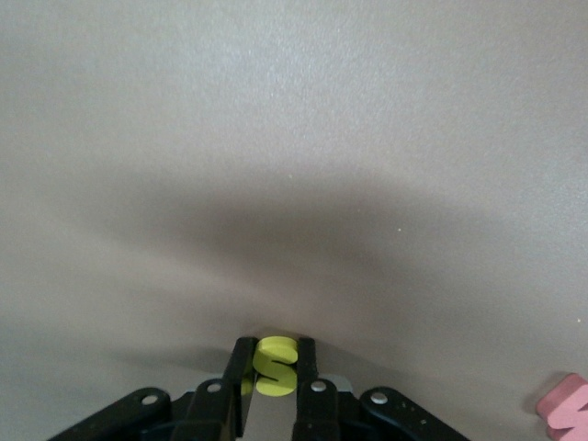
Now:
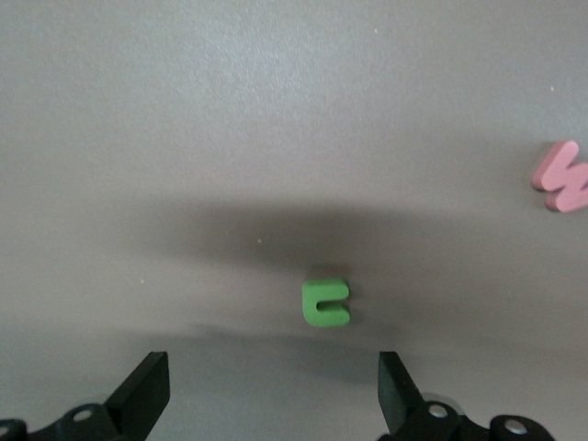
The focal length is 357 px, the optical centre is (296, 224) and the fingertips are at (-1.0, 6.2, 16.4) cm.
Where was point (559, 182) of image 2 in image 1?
[568, 423]
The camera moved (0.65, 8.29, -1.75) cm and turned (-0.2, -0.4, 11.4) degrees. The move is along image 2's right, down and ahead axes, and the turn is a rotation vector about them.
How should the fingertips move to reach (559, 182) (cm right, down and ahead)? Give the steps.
In image 1: (568, 423)
Lens distortion: small
With the camera's turn undone = (568, 423) rotated by (0.2, 0.4, -11.4) degrees = (606, 364)
Shift in y = 364 - 182 = 182 px
Pixels from centre = 364 - 224 = 140 px
Depth = (focal length × move down - pixels from centre × move ahead) / shift = (357 × 8.29 - 140 × (-1.75)) / 182 = (2959.53 - (-245)) / 182 = 3204.53 / 182 = 17.6 cm
Right of the camera = (x - centre x) × depth / focal length = (559 - 296) × 17.6 / 357 = 13.0 cm
Down from the camera = (y - centre y) × depth / focal length = (182 - 224) × 17.6 / 357 = -2.1 cm
From the fingertips = (right, down, depth) - fingertips = (13.0, -2.1, 17.6) - (-1.0, 6.2, 16.4) = (14.0, -8.3, 1.2) cm
Between the fingers? no
